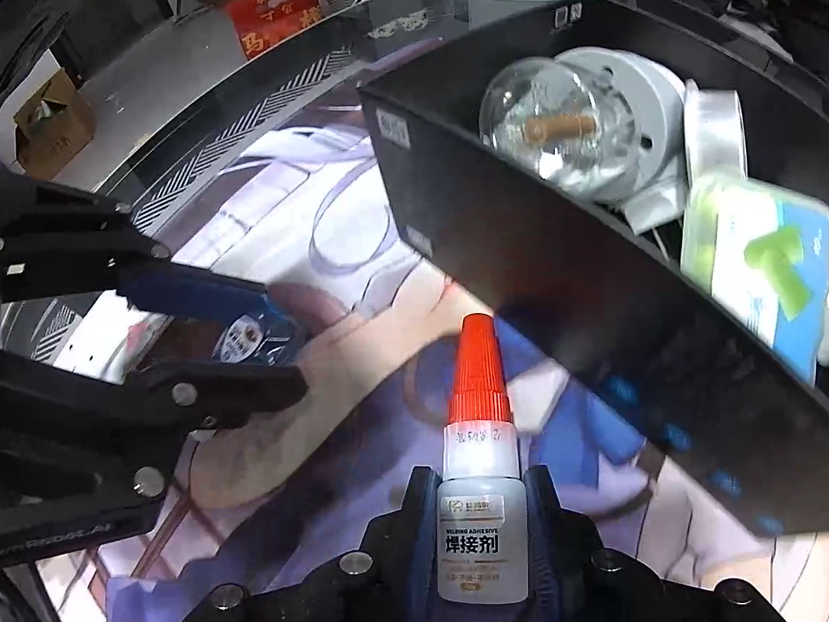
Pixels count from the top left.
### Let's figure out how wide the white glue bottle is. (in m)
0.021m

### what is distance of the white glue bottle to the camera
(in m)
0.106m

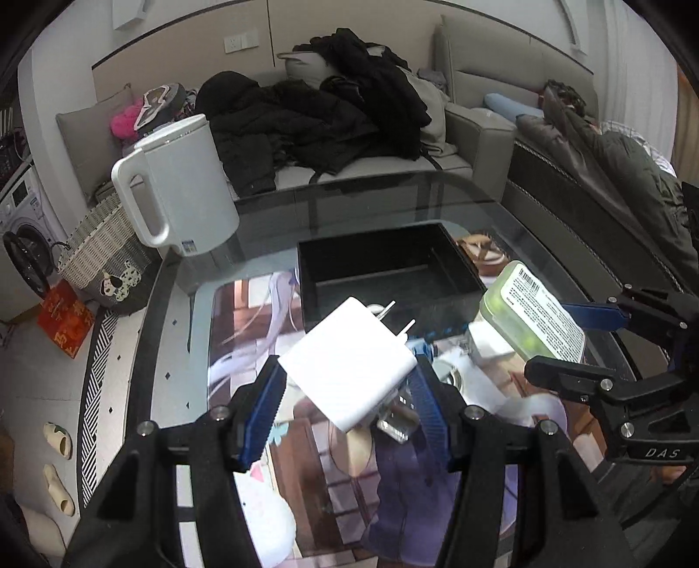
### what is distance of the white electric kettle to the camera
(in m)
0.300m

